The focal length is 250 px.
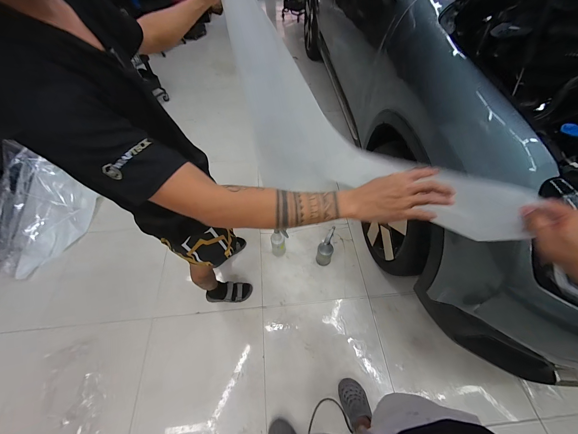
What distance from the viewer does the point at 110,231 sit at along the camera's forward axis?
1486 mm

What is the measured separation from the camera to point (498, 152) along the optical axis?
0.729 meters

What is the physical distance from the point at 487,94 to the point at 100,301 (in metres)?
2.047

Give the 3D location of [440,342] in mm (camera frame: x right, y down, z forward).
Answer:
(760, 628, 1236)

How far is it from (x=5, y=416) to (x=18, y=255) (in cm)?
82.0

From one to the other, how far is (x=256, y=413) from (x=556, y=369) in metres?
1.166

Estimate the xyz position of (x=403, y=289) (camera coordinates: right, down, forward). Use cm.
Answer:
(62.9, 40.0, 135.2)

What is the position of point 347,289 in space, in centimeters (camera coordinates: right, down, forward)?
(33.6, 41.4, 139.9)

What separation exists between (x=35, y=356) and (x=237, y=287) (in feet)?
3.641

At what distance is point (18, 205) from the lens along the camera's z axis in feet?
4.560

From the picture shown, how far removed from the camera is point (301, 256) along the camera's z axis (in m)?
1.533

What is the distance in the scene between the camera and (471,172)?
2.678ft

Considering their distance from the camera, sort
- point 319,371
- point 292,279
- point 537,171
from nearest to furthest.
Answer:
point 537,171, point 319,371, point 292,279

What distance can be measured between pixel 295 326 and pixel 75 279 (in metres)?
1.321

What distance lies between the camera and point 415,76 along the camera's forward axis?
3.215 feet

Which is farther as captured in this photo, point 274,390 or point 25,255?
point 25,255

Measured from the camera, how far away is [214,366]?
50.27 inches

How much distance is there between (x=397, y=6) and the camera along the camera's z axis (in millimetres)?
1113

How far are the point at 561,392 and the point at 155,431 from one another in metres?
1.800

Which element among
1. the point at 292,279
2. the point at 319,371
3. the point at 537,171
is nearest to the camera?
the point at 537,171

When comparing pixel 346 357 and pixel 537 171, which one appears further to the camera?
pixel 346 357

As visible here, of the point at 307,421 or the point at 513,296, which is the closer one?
the point at 513,296

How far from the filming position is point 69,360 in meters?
1.323
